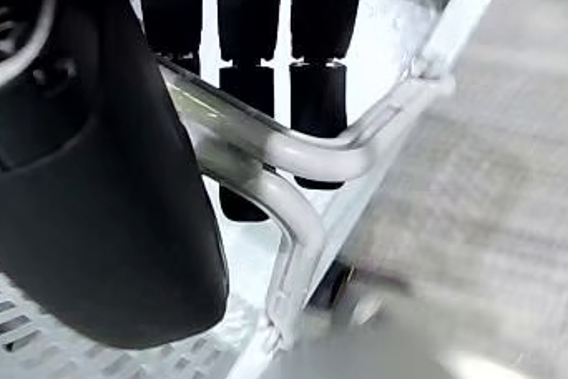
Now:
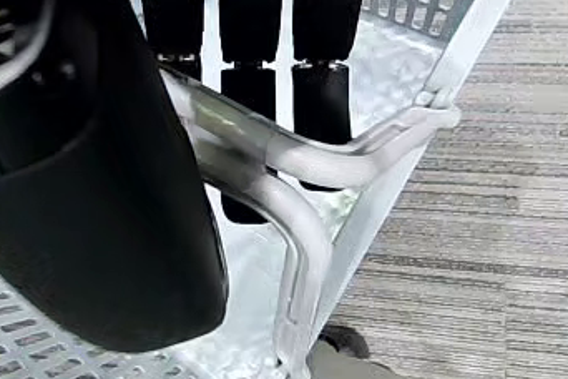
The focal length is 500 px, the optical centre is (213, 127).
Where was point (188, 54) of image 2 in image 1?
on the gripper
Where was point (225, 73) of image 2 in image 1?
on the gripper
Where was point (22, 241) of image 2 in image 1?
on the gripper
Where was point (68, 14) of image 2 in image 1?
on the gripper
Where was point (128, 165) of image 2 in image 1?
on the gripper
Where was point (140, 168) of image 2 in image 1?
on the gripper
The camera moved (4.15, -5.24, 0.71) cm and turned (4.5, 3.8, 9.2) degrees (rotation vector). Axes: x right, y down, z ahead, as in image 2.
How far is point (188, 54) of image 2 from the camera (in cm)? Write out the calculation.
In image 1: it moves with the camera, so can't triangulate
Depth by eye ≈ 12.2 cm
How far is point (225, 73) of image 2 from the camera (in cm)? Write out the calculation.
In image 1: it moves with the camera, so can't triangulate
Depth by eye ≈ 13.7 cm
